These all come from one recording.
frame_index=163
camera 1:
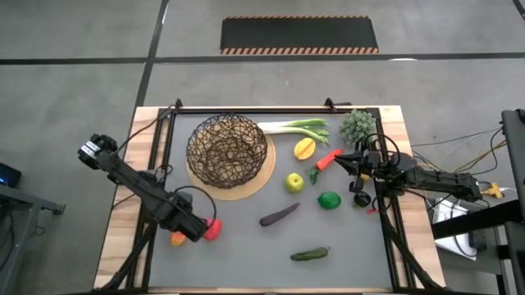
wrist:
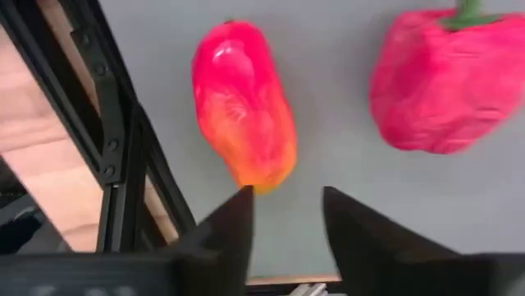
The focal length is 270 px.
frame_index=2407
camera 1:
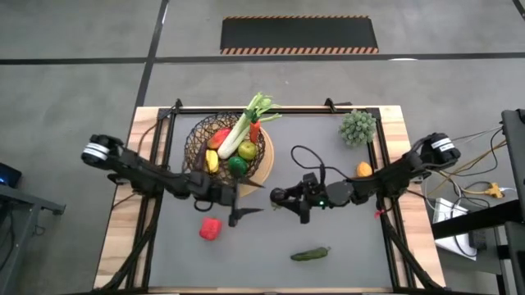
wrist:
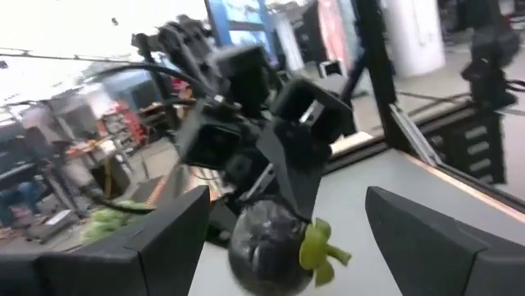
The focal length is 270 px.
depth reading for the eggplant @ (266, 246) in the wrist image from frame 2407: 148 millimeters
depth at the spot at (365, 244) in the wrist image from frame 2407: 375 millimeters
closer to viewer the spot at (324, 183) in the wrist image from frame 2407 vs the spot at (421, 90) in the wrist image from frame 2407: the spot at (324, 183) in the wrist image from frame 2407
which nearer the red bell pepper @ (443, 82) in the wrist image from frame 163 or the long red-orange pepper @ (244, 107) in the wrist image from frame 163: the red bell pepper
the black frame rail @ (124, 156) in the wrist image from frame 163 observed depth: 185 millimeters
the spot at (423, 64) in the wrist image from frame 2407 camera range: 3657 millimeters
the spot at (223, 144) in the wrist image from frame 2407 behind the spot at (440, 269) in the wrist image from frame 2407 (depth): 174 millimeters
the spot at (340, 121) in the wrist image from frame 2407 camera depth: 218 millimeters
